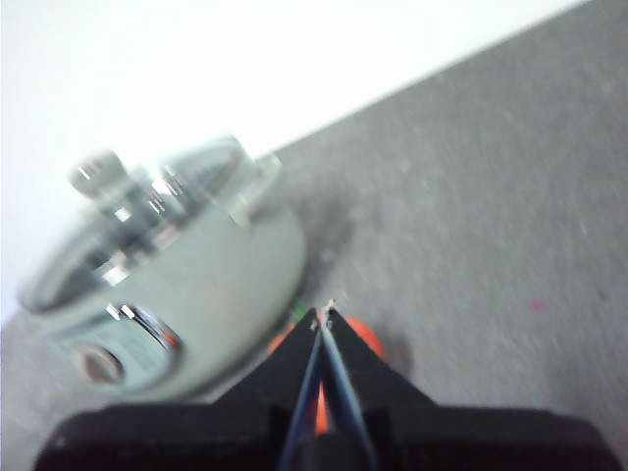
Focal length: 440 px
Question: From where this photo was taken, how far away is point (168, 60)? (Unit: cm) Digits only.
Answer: 76.8

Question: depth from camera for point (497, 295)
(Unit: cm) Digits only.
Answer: 31.0

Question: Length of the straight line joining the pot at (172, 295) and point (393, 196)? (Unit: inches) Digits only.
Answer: 10.3

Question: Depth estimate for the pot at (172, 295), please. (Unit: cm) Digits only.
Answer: 32.9

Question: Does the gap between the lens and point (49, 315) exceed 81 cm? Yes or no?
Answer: no

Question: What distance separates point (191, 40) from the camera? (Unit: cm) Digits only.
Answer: 74.4

